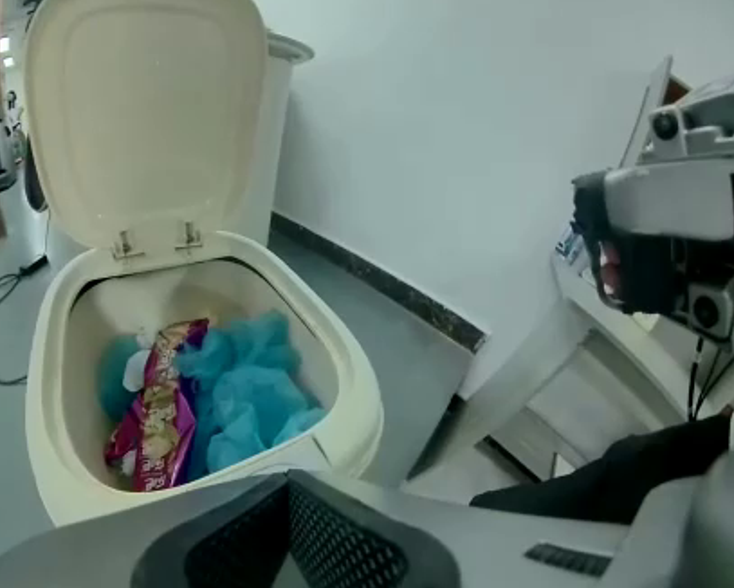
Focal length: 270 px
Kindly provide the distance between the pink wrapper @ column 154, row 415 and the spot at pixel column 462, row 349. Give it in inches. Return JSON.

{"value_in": 40.3}

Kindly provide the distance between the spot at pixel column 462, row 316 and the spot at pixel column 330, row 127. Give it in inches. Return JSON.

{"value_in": 35.3}

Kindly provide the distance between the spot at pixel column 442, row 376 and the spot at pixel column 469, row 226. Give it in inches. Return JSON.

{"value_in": 19.7}

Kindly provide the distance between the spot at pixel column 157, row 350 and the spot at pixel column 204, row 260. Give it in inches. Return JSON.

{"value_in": 4.4}

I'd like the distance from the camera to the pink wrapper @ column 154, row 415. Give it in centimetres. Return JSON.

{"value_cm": 18.2}

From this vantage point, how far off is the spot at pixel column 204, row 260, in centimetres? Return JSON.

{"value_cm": 25.9}

